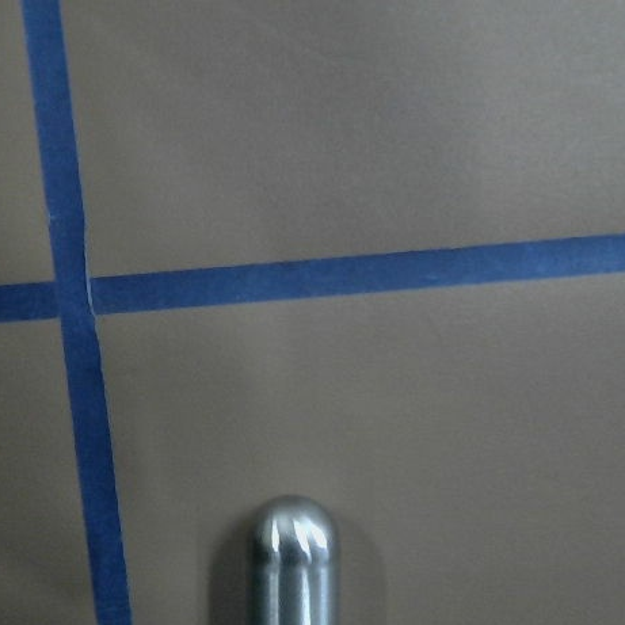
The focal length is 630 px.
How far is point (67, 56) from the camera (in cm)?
15.8
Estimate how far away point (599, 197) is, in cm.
15.9
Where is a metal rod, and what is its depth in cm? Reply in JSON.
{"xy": [293, 538], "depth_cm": 15.2}
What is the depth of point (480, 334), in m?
0.16
